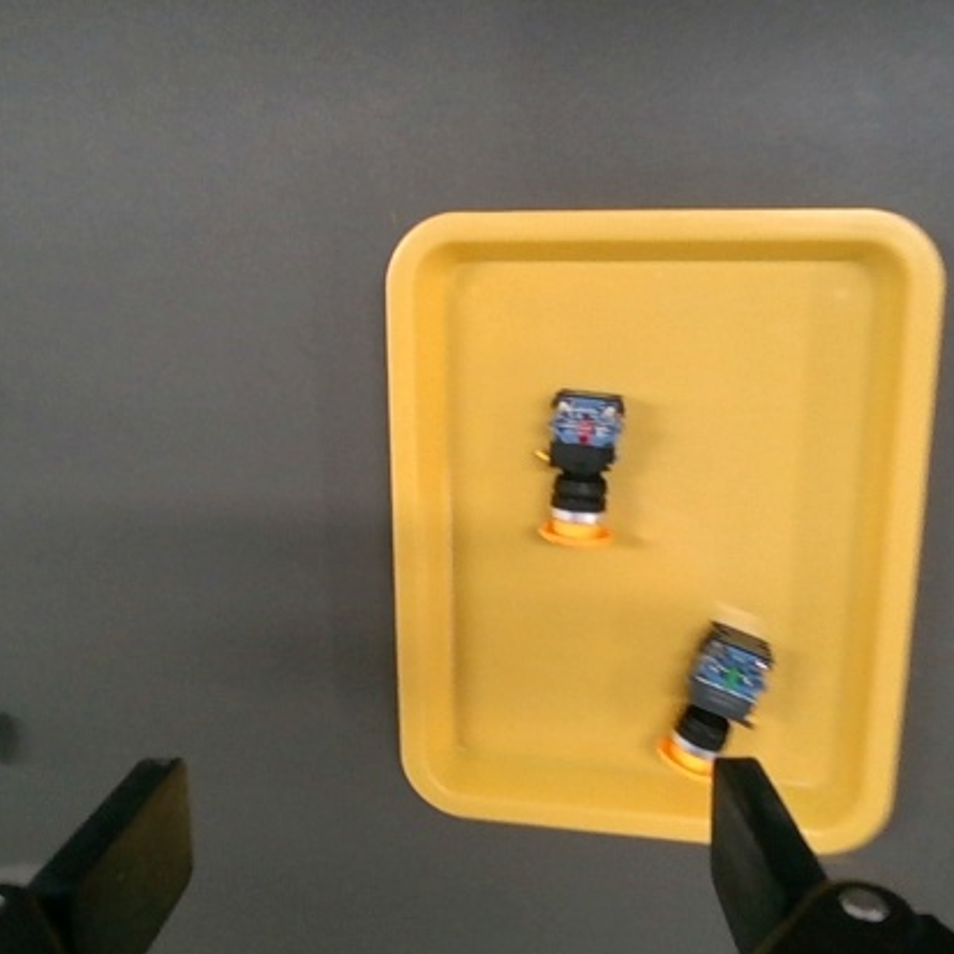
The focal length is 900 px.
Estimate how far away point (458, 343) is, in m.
0.480
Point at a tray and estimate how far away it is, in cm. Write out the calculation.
Location: (855, 333)
Edge pixels: (665, 211), (665, 839)
Span in pixels = 839 − 211 = 628 px
Actual span ≈ 33.3 cm
Distance from the camera = focal length × actual span ÷ span in pixels = 900 × 33.3 ÷ 628 = 47.7 cm
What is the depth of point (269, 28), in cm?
46.9
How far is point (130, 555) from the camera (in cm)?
55.4
